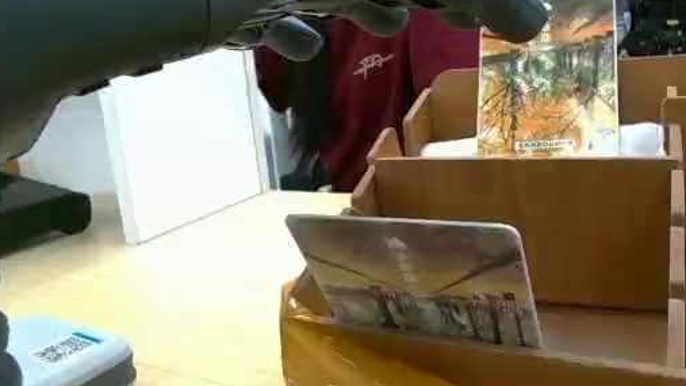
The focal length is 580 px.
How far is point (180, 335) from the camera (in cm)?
32.1
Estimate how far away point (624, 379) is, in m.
0.110
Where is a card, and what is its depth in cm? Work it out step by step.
Position in the image: (547, 100)
Edges: (481, 71), (616, 71)
Span in pixels = 616 - 481 = 135 px
Actual span: about 5.0 cm
Depth = focal length * actual span / span in pixels = 580 * 5.0 / 135 = 21.5 cm
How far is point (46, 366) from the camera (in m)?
0.241
